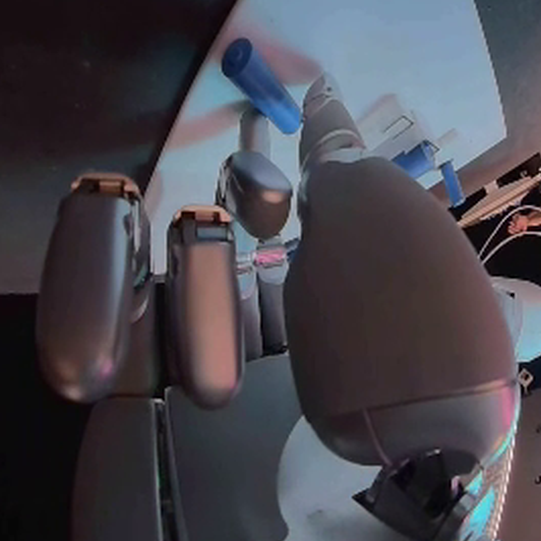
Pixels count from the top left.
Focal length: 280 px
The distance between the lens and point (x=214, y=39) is 8.9 centimetres.
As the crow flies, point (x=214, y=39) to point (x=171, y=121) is 4.6 centimetres.
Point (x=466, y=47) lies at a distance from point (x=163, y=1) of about 16.7 centimetres.
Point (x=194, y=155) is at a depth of 15.0 centimetres.
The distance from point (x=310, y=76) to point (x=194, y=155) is 7.6 centimetres.
